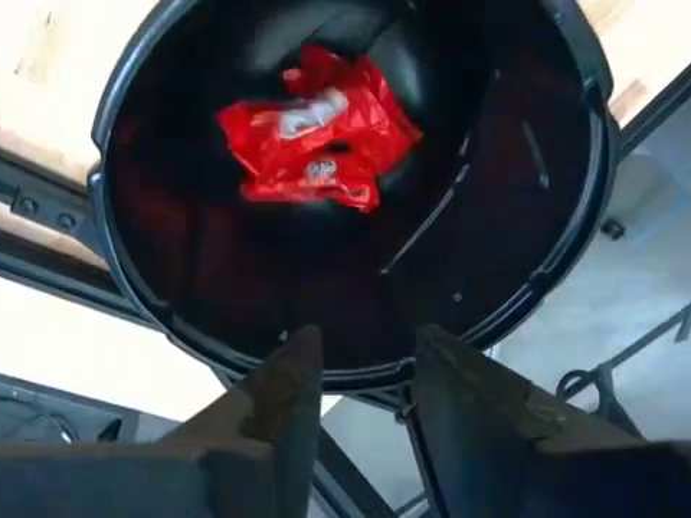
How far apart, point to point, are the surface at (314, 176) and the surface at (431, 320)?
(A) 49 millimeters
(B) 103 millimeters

B

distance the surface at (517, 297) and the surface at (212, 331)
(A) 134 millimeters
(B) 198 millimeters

A

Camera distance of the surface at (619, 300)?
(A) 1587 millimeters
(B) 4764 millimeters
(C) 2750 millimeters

A

